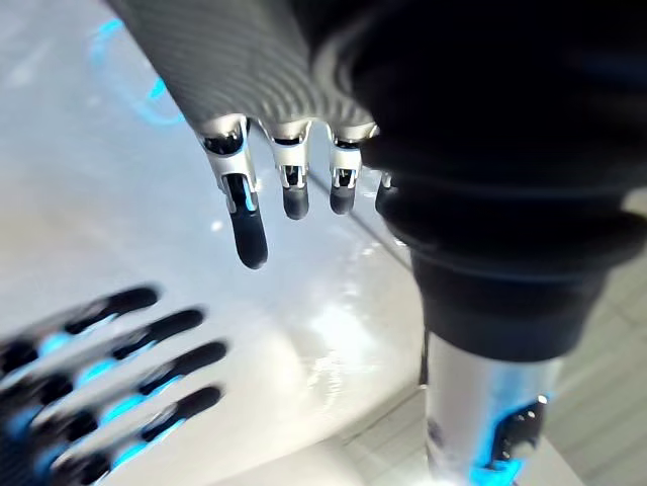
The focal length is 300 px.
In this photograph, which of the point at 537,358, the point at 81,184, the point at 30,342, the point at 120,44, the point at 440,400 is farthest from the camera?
the point at 30,342

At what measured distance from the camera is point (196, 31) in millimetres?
72

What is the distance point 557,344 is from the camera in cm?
7.6

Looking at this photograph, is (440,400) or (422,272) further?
(440,400)

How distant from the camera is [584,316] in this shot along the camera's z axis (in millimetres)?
78

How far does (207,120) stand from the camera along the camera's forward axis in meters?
0.100

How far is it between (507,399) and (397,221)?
7.0cm

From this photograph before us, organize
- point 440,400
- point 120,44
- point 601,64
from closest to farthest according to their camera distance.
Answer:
point 601,64, point 440,400, point 120,44

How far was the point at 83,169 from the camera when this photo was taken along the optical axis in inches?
7.38

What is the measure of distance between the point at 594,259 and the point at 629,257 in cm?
1.1

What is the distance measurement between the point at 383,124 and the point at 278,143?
8.0 centimetres

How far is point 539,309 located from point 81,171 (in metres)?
0.240

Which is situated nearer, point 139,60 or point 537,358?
point 537,358

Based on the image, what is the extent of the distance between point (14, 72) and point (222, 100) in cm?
13.2

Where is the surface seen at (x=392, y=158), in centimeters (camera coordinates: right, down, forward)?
(1.3, -2.1, 6.7)

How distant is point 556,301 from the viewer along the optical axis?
69mm

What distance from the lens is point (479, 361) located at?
87mm

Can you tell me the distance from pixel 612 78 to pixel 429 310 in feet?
0.205

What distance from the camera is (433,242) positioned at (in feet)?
0.222

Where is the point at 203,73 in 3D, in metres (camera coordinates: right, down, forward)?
(-0.034, -0.049, 0.083)

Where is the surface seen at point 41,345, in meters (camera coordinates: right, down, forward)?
(-0.250, 0.078, 0.266)

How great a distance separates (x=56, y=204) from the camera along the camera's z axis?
194mm
